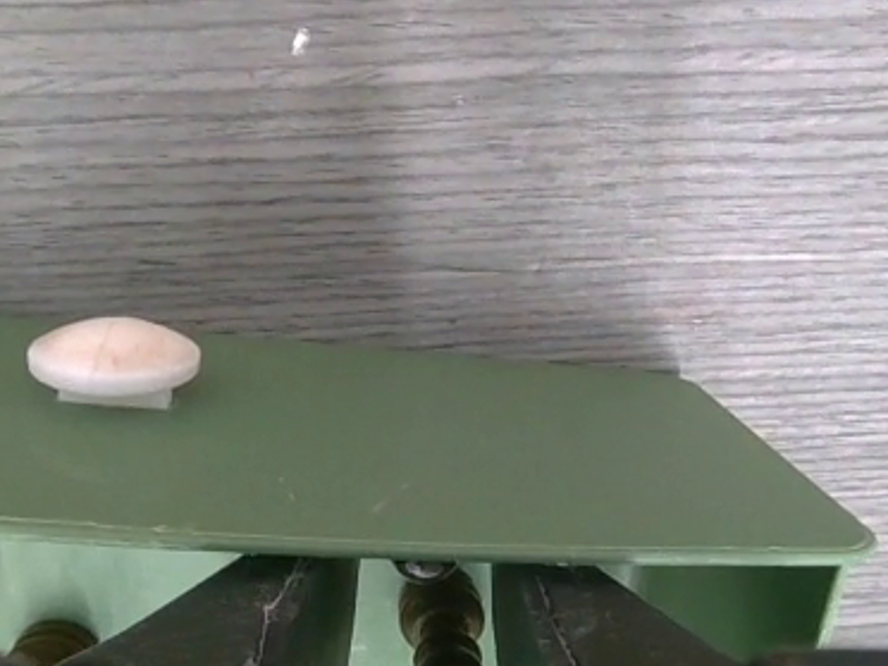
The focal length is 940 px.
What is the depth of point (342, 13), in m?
0.143
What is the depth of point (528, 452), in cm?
12.3
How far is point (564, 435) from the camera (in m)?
0.130
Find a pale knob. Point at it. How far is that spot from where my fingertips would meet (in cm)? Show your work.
Where the fingertips would meet: pixel (420, 513), depth: about 14.9 cm
Pale knob: pixel (113, 359), depth: about 11.5 cm
Forward = object depth - fingertip depth = 11.5 - 14.9 = -3.4 cm
Right of the fingertips: about -3.7 cm
Down from the fingertips: about -2.3 cm
Straight-line distance = sqrt(forward^2 + right^2 + down^2) = sqrt((-3.4)^2 + (-3.7)^2 + (-2.3)^2) = 5.5 cm
